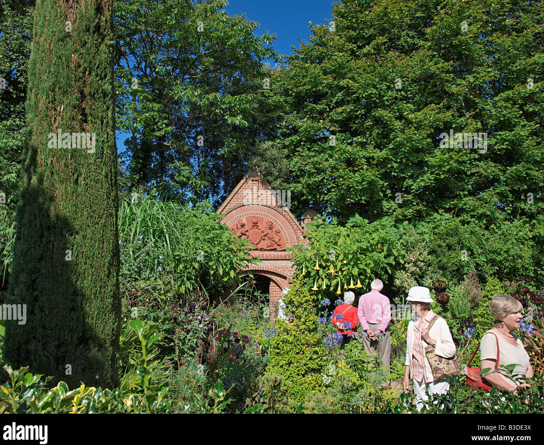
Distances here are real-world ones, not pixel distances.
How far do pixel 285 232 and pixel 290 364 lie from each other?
7149 mm

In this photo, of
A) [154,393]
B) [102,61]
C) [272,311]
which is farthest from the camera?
[272,311]

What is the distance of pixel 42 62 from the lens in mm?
3588

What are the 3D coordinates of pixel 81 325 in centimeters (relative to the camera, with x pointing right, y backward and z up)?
(-184, -332, -99)

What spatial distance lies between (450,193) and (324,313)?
661 centimetres

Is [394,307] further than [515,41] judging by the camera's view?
No

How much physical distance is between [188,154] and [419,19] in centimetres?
1006

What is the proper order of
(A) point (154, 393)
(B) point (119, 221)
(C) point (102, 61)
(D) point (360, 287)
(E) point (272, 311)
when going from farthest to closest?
(E) point (272, 311) > (D) point (360, 287) > (B) point (119, 221) > (C) point (102, 61) > (A) point (154, 393)

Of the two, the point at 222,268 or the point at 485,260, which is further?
the point at 485,260

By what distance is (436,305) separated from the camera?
8.62 m

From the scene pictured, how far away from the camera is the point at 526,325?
5.74 m

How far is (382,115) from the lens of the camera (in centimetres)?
1151

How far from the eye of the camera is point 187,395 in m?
3.72

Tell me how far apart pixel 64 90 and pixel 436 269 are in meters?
9.25

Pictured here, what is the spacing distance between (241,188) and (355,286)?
16.4 feet

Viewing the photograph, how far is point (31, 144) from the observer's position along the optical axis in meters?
3.53

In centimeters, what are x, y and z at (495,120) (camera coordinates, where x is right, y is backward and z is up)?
(715, -1120, 327)

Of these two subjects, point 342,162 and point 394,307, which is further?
point 342,162

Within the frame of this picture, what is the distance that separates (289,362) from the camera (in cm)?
424

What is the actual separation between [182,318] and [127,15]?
1236 centimetres

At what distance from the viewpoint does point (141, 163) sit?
13.1 metres

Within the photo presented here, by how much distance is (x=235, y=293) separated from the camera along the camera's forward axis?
754cm

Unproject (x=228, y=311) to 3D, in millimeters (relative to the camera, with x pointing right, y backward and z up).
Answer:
(-849, -6678, -1719)
